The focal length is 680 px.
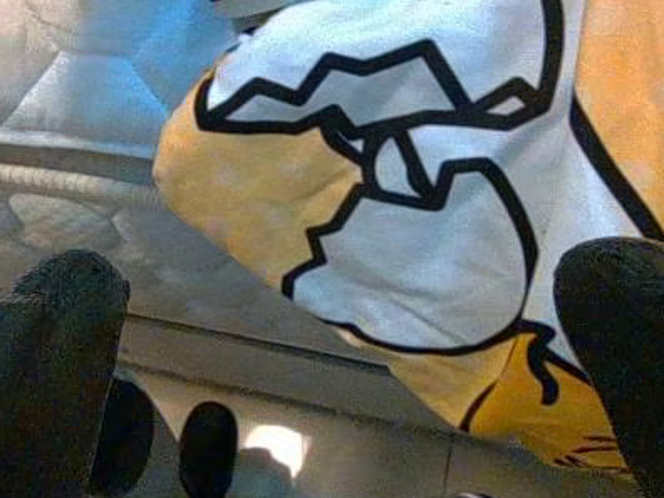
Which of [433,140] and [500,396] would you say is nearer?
[433,140]

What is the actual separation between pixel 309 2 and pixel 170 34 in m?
0.069

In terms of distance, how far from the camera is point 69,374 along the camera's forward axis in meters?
0.079

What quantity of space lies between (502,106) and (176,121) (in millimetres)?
120

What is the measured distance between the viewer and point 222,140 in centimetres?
25.8

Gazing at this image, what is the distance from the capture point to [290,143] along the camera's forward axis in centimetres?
25.8

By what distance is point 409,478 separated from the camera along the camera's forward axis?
28.53 inches

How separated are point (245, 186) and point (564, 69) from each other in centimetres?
12.5

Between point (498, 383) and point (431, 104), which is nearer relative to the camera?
point (431, 104)

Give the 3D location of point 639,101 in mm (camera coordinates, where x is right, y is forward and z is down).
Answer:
(98, 224, -47)

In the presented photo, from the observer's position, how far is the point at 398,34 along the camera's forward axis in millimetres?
238

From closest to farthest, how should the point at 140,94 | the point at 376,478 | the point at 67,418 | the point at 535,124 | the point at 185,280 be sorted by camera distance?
the point at 67,418 < the point at 535,124 < the point at 140,94 < the point at 185,280 < the point at 376,478

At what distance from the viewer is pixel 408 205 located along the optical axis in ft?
0.881

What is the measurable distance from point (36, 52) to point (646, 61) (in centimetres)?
25.4

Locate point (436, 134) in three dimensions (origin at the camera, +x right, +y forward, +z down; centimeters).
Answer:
(3.8, 25.0, -4.1)

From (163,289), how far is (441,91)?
0.278 m

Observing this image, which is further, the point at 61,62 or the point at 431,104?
the point at 61,62

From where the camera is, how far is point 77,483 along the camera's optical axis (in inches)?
3.19

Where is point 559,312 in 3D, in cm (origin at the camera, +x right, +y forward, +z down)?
(3.5, 11.0, 1.0)

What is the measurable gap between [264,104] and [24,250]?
0.279 m

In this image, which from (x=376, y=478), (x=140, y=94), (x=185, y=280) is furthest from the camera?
(x=376, y=478)

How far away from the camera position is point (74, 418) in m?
0.080

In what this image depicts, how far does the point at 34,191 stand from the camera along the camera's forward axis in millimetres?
373
